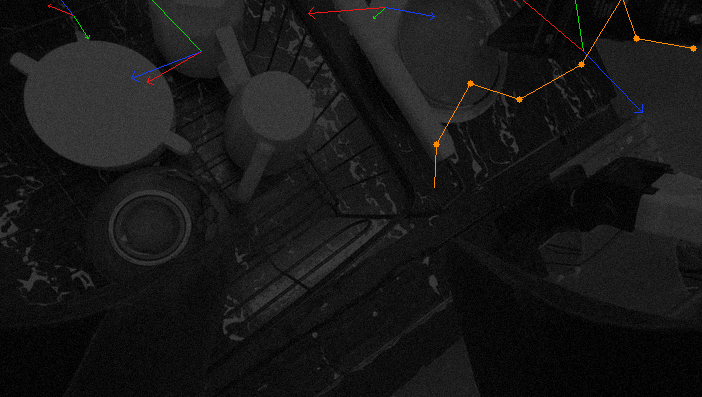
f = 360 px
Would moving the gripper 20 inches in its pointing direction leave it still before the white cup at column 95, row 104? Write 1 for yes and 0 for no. 0
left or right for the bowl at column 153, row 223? Left.
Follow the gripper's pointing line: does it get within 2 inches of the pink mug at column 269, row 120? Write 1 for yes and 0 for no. 0
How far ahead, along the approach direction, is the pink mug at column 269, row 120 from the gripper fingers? 5.8 inches.
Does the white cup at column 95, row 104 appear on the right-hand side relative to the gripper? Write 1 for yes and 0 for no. 0
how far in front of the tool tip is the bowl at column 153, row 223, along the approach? 3.3 inches.
